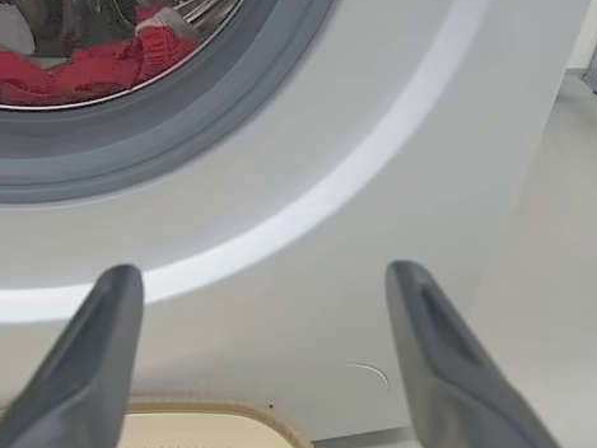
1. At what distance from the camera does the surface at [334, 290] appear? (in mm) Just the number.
432
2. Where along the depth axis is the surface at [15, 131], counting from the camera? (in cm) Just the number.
31.2
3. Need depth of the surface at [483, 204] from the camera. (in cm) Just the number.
40.0
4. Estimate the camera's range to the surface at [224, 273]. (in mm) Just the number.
387
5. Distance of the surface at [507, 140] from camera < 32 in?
Yes.
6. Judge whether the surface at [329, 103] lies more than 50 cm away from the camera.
No.
